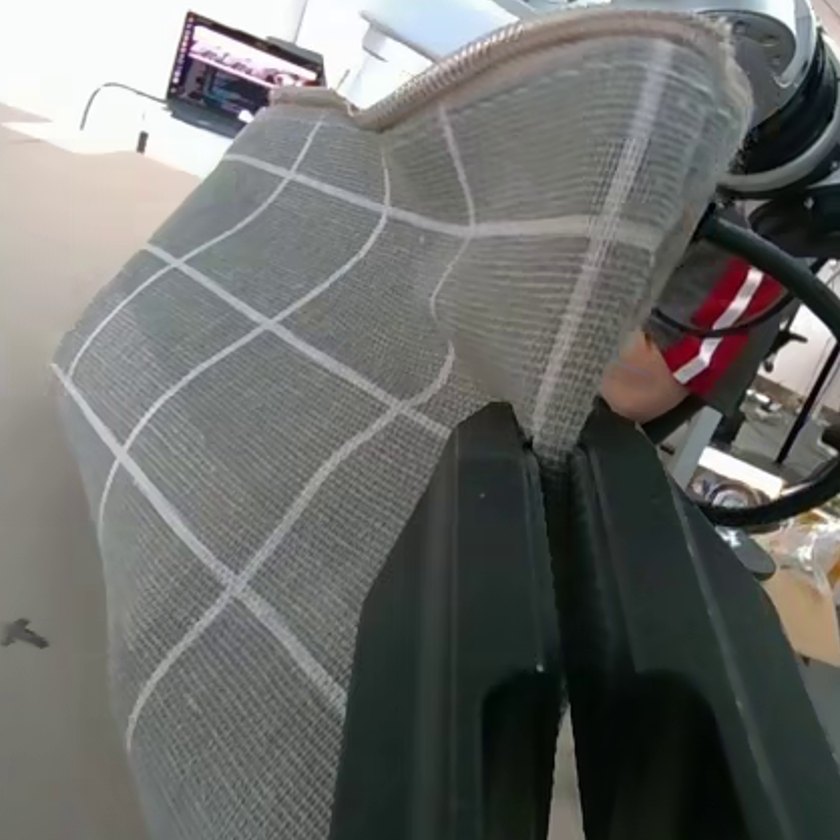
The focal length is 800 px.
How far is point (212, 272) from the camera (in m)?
0.19
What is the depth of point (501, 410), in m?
0.09
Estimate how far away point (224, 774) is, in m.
0.10
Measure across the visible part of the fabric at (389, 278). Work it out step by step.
Actual span ≈ 12.2 cm
Edge pixels: (117, 714), (553, 16)
Apparent span = √((553 − 117)² + (714 − 16)²) = 823 px
